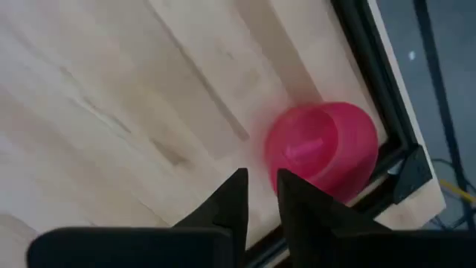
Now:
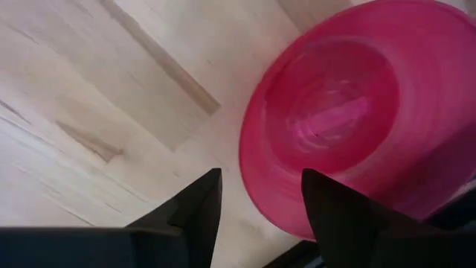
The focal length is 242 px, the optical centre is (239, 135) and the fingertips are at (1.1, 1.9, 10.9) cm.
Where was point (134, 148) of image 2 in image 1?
[194, 158]
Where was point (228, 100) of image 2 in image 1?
[254, 134]
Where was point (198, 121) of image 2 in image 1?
[236, 144]
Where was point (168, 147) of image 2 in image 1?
[213, 158]
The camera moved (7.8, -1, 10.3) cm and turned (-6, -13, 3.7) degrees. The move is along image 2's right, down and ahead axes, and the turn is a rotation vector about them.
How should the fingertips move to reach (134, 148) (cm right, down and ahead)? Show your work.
Match in image 1: (194, 158)
Lens distortion: small
Corrected for the turn = (194, 158) rotated by (6, 13, -3.7) degrees = (250, 133)
Disparity in x = 250 - 134 = 116 px
Pixels from centre = 250 - 239 = 11 px
Depth = (focal length * move right - pixels from centre * move ahead) / disparity = (242 * 7.8 - 11 * 10.3) / 116 = (1887.6 - 113.3) / 116 = 1774.3 / 116 = 15.3 cm
Right of the camera = (x - centre x) * depth / focal length = (134 - 239) * 15.3 / 242 = -6.6 cm
Down from the camera = (y - centre y) * depth / focal length = (148 - 135) * 15.3 / 242 = 0.8 cm
From the fingertips = (right, down, depth) - fingertips = (-6.6, 0.8, 15.3) - (1.1, 1.9, 10.9) = (-7.7, -1.1, 4.4) cm
Between the fingers? no
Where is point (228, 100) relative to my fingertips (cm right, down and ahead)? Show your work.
Match in image 1: (254, 134)
Lens distortion: small
Corrected for the turn = (254, 134) rotated by (6, 13, -3.7) degrees = (310, 105)
Disparity in x = 310 - 228 = 82 px
Pixels from centre = 310 - 239 = 71 px
Depth = (focal length * move right - pixels from centre * move ahead) / disparity = (242 * 7.8 - 71 * 10.3) / 82 = (1887.6 - 731.3) / 82 = 1156.3 / 82 = 14.1 cm
Right of the camera = (x - centre x) * depth / focal length = (228 - 239) * 14.1 / 242 = -0.6 cm
Down from the camera = (y - centre y) * depth / focal length = (100 - 135) * 14.1 / 242 = -2.0 cm
From the fingertips = (right, down, depth) - fingertips = (-0.6, -2.0, 14.1) - (1.1, 1.9, 10.9) = (-1.7, -3.9, 3.2) cm
Between the fingers? no
